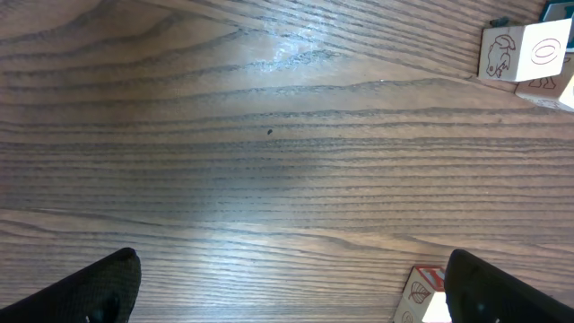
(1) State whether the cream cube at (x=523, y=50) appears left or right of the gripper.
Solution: right
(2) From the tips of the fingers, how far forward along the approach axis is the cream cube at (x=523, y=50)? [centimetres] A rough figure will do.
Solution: 10
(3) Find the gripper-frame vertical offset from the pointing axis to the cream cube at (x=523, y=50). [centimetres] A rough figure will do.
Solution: up 6
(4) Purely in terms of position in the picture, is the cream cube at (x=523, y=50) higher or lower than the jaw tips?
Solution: higher
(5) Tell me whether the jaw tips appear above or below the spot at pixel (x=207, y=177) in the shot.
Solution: below
